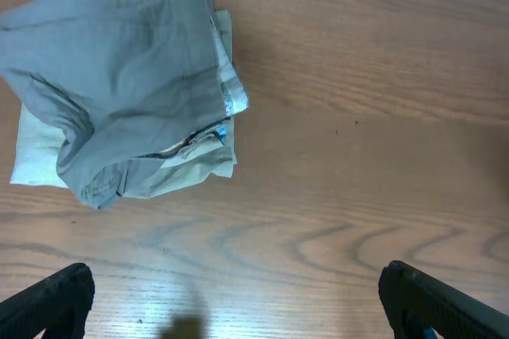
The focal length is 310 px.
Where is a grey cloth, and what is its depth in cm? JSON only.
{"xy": [106, 62], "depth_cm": 38.6}
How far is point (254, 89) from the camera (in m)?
0.48
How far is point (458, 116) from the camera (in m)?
0.52
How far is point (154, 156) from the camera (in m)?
0.38
